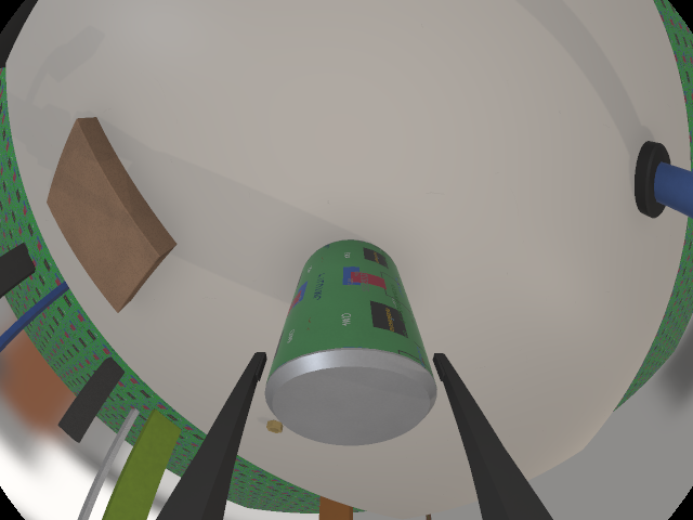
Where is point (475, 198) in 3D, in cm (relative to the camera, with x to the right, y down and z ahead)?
(9.2, -4.3, 16.4)

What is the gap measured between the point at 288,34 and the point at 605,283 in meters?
0.396

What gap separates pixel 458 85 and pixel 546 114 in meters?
0.079

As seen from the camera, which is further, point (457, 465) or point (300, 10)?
point (457, 465)

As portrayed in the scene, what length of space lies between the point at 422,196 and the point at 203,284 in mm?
187

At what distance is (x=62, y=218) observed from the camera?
139 millimetres

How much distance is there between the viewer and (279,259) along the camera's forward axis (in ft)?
0.607

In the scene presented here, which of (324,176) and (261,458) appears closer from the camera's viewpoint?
(324,176)

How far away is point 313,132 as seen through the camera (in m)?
0.147

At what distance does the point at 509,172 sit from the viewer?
0.154 metres

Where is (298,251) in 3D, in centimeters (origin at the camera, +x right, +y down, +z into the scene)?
(-3.5, -0.6, 18.2)

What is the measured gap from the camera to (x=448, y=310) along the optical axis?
204 millimetres

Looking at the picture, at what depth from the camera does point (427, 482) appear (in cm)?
43.6

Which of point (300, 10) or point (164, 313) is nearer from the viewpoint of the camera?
point (300, 10)

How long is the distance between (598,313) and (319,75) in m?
0.399

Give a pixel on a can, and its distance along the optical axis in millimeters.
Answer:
[350, 351], 81 millimeters

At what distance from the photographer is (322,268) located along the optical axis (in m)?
0.143

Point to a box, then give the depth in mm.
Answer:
(105,216), 141 mm

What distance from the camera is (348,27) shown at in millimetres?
116

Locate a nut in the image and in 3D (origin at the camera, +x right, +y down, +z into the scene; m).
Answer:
(274, 426), at (-0.093, 0.215, 0.276)
